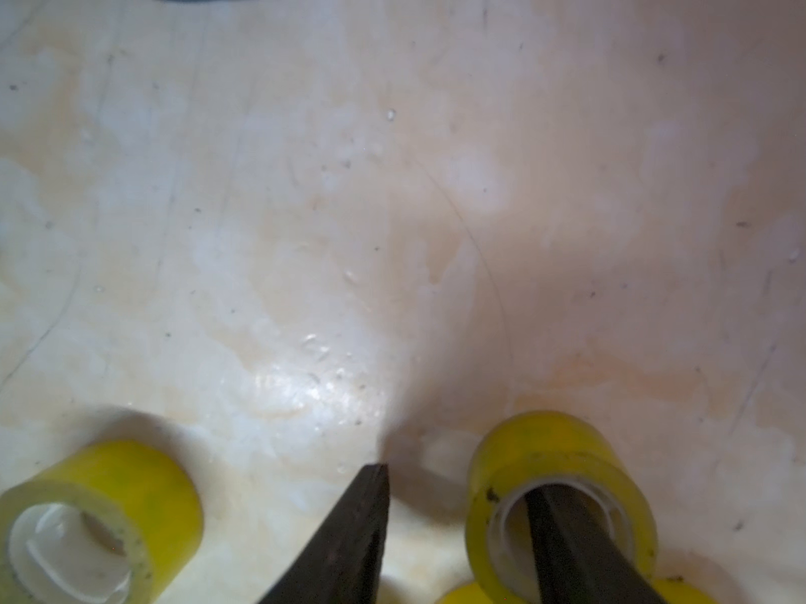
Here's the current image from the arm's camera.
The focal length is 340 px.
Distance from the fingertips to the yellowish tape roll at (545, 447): 32 mm.
